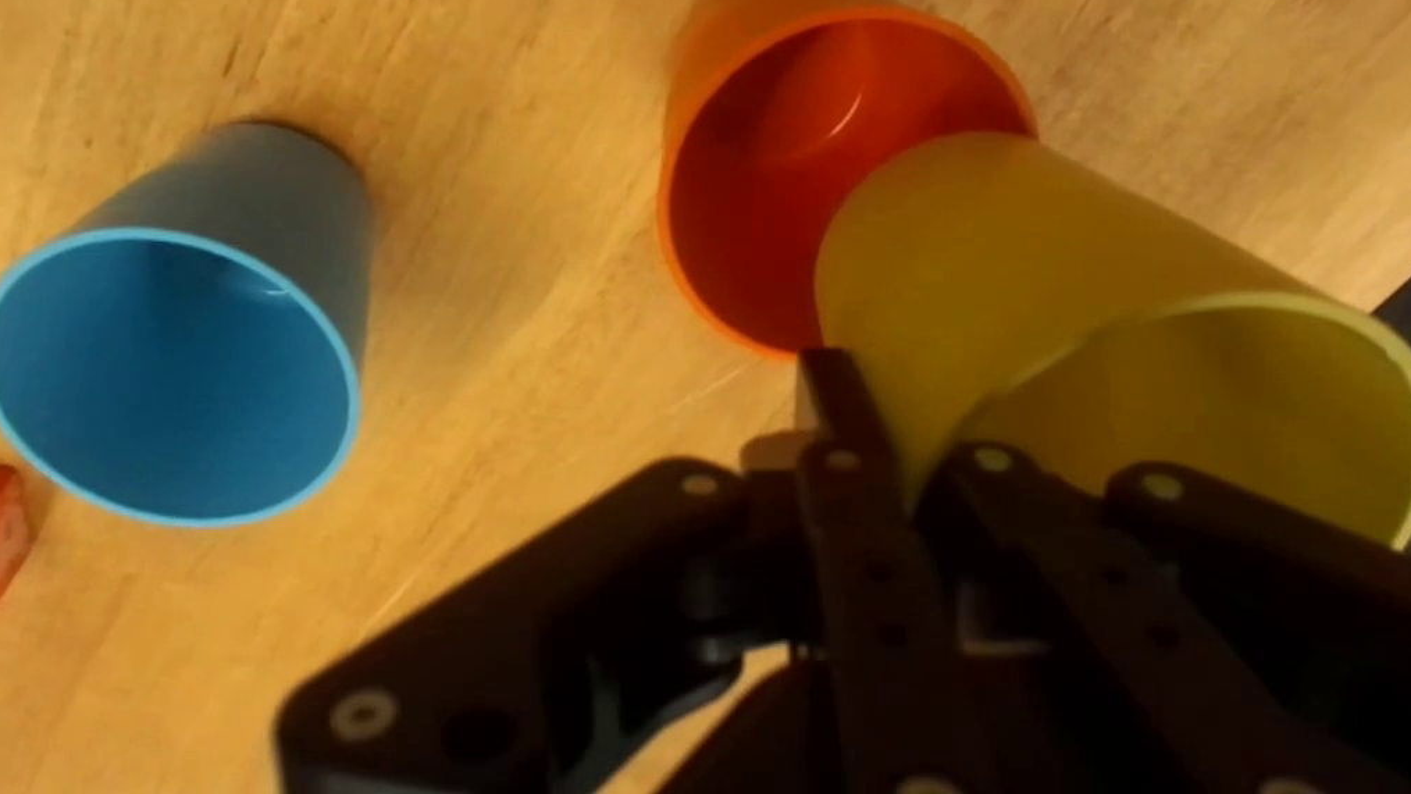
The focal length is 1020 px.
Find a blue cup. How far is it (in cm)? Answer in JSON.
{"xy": [171, 330], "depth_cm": 27.1}
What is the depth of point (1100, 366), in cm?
19.9
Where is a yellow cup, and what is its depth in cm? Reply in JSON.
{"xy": [1055, 323], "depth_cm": 13.4}
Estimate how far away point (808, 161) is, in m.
0.28
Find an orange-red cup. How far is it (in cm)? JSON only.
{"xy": [826, 75], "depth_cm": 26.9}
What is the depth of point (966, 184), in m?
0.17
